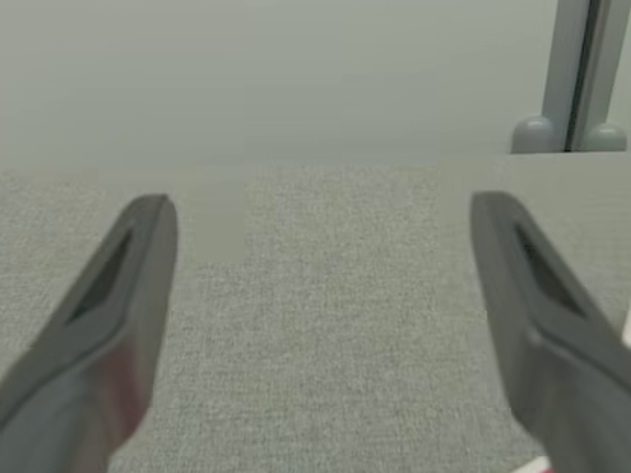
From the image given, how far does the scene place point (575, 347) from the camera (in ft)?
0.252

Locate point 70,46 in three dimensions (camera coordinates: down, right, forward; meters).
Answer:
(-0.176, -0.226, 0.680)

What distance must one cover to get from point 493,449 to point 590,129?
55.1 centimetres

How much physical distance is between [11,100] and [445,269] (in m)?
0.548

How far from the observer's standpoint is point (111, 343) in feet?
0.261

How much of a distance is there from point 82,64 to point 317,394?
53.2 centimetres

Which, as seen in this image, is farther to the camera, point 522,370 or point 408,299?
point 408,299

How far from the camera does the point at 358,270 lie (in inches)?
12.40

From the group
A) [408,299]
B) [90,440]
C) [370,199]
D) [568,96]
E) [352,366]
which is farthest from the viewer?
[568,96]

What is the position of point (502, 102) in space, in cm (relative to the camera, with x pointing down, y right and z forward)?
(-13.1, 18.3, 71.1)

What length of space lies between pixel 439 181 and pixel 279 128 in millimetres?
366

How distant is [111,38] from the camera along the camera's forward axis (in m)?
0.676

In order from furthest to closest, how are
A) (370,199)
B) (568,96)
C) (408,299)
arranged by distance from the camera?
1. (568,96)
2. (370,199)
3. (408,299)

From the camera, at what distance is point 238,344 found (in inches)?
10.93

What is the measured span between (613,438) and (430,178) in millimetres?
323

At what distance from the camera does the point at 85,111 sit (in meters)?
0.720

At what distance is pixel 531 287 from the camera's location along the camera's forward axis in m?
0.085

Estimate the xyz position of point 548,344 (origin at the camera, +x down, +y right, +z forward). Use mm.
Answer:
(11, 24, 79)

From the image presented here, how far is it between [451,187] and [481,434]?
165 millimetres

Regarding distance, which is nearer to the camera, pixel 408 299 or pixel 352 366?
pixel 352 366

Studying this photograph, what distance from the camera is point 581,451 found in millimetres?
72

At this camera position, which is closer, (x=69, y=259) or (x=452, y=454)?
(x=452, y=454)

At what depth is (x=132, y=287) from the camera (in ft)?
0.281
